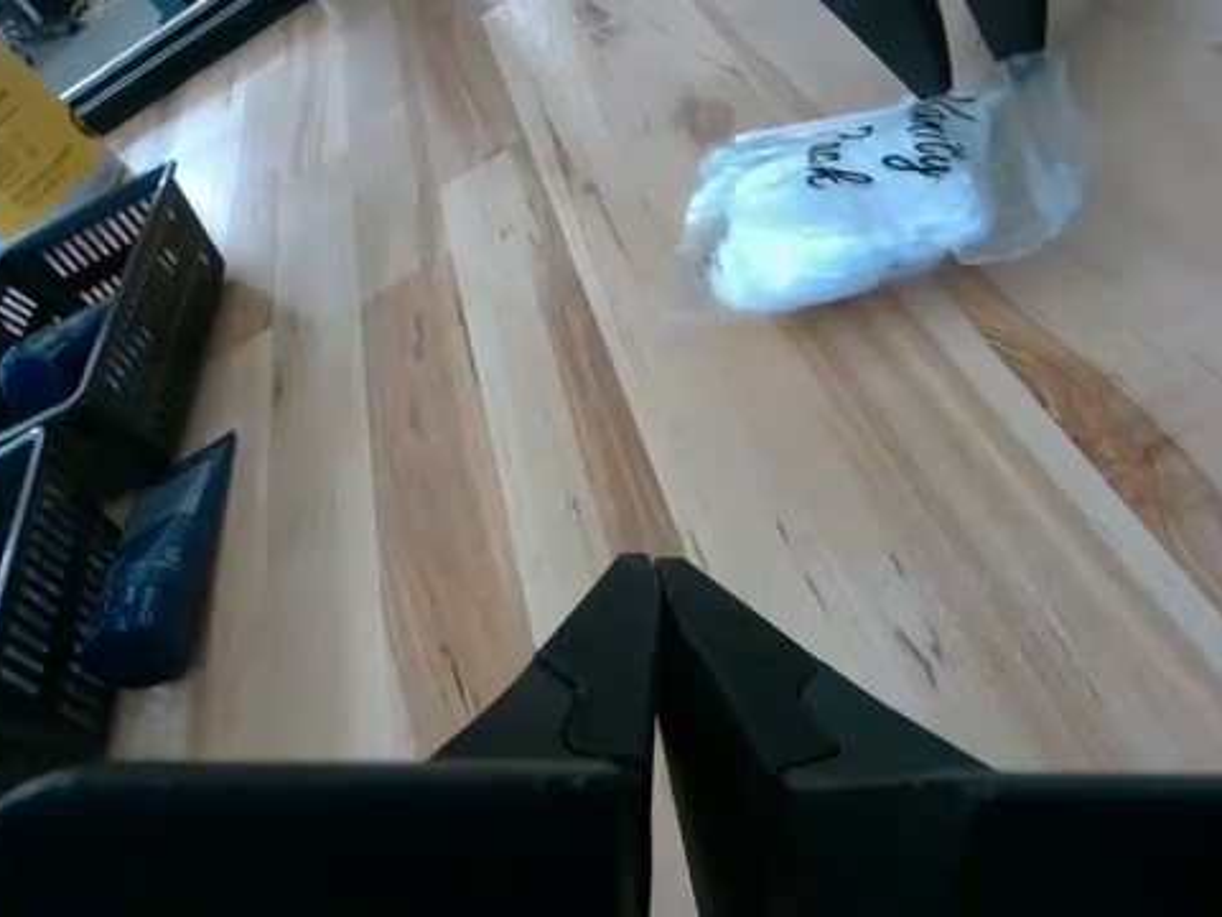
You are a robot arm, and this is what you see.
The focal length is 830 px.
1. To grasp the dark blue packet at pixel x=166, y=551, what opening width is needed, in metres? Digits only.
0.033
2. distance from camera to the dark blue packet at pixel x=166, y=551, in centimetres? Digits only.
27.0
